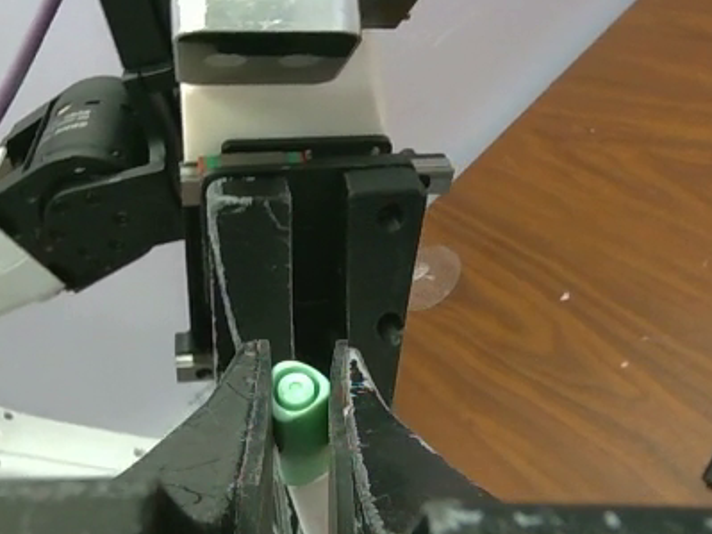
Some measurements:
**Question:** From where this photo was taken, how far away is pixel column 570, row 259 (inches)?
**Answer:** Its depth is about 23.4 inches.

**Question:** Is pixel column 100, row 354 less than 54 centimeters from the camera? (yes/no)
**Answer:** No

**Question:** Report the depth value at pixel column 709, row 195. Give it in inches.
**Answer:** Around 22.1 inches.

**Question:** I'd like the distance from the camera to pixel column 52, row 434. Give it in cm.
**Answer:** The depth is 42.0 centimeters.

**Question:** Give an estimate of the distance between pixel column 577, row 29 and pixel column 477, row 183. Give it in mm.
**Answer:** Approximately 283 millimeters.

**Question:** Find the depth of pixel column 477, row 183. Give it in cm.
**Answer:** Depth: 70.7 centimeters.

